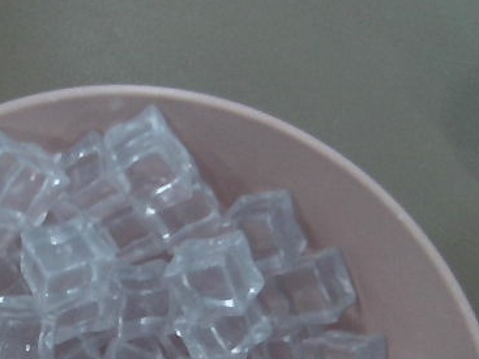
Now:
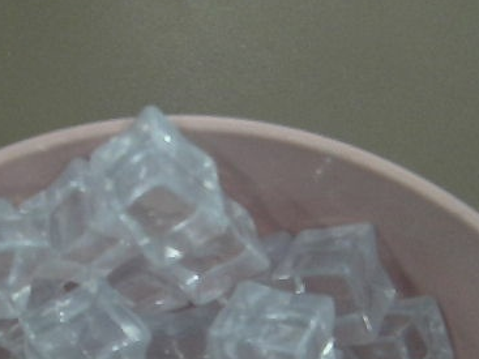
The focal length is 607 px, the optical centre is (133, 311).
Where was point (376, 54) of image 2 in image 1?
[284, 76]
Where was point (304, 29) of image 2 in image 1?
[227, 55]
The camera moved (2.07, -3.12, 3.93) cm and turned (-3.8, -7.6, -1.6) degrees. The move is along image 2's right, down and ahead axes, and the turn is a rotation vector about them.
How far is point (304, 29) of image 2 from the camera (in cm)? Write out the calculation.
In image 1: (227, 55)
Lens distortion: small
With the camera's turn undone = (227, 55) rotated by (3.8, 7.6, 1.6) degrees = (324, 1)
Shift in y = 1 - 29 = -28 px
Pixels from centre = 1 - 311 = -310 px
Depth = (focal length * move down - pixels from centre * move ahead) / shift = (607 * (-3.12) - (-310) * 3.93) / (-28) = (-1893.84 - (-1218.3)) / (-28) = -675.54 / (-28) = 24.1 cm
